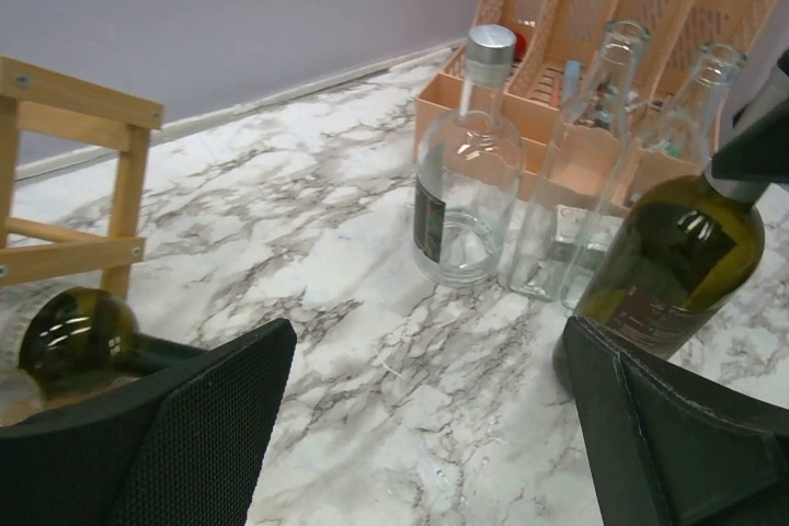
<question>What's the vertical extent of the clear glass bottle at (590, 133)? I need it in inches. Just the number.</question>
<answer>10.1</answer>
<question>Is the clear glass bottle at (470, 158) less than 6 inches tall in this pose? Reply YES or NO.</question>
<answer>NO.</answer>
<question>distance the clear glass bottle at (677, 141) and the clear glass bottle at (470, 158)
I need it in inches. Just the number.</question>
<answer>5.8</answer>
